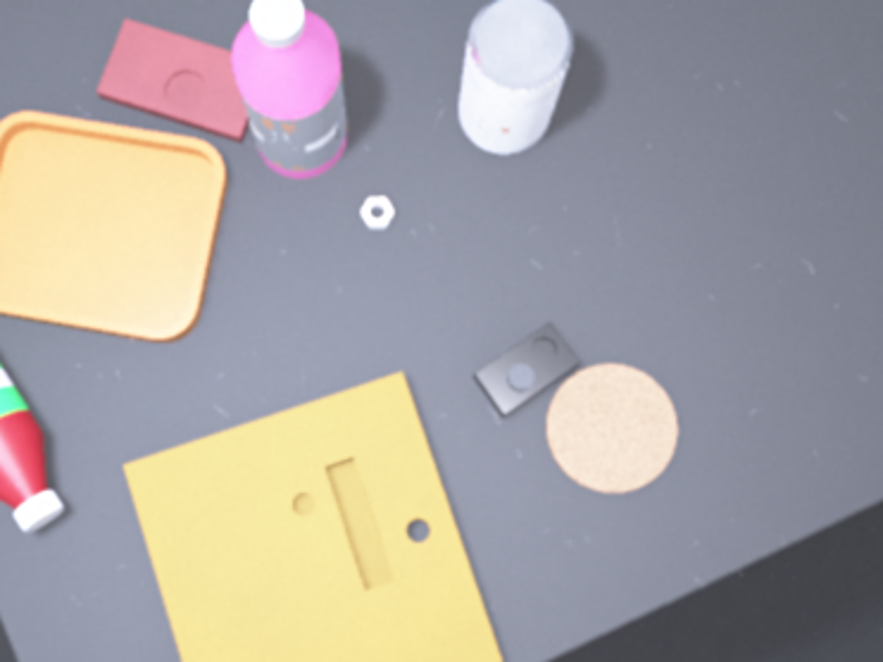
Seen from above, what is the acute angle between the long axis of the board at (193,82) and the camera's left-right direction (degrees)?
18
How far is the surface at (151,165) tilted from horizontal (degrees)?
0
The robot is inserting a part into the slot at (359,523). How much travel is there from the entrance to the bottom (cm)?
1.6
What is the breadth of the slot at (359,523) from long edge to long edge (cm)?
2.1
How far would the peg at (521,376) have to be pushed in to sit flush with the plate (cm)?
0.7
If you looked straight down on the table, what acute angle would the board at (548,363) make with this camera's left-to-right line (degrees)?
35
